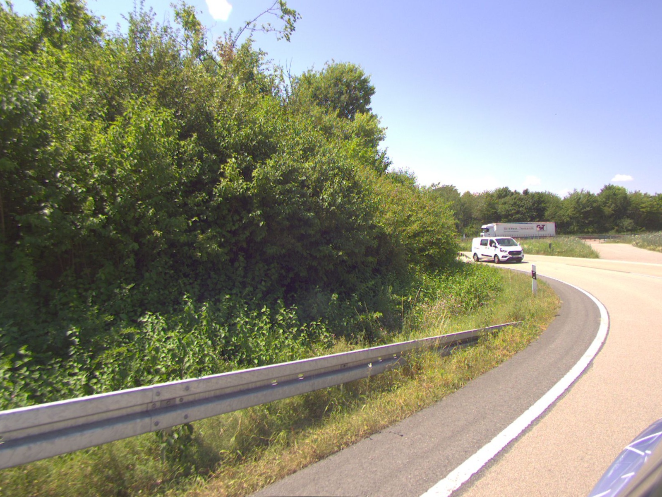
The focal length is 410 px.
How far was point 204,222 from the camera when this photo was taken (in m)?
8.09

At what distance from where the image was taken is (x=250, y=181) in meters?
7.24

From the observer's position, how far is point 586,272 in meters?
21.8

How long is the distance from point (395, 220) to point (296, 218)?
6339 millimetres

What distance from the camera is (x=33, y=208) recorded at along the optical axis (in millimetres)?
5642

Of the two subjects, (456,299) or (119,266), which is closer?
(119,266)

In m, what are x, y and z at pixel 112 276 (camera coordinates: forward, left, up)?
(6.23, 3.40, -0.41)

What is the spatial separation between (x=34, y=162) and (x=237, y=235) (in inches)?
133

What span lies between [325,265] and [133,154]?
407 centimetres

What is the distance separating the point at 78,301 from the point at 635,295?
570 inches

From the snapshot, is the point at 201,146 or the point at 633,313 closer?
the point at 201,146

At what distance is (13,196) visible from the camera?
18.8 feet

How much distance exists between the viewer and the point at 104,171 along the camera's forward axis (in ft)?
20.2

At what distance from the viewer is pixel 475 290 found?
12.3m

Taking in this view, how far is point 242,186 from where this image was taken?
24.7ft

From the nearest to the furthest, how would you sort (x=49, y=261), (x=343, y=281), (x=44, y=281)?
(x=44, y=281), (x=49, y=261), (x=343, y=281)

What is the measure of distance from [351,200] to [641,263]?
81.2ft

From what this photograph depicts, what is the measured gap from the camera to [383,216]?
11226mm

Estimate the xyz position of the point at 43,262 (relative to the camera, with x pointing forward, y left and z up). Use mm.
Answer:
(5749, 4180, -200)

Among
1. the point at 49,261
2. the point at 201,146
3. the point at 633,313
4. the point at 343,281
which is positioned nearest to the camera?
the point at 49,261

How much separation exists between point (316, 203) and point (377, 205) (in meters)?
3.34

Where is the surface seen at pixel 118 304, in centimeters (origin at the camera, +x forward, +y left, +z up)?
(602, 319, -81)
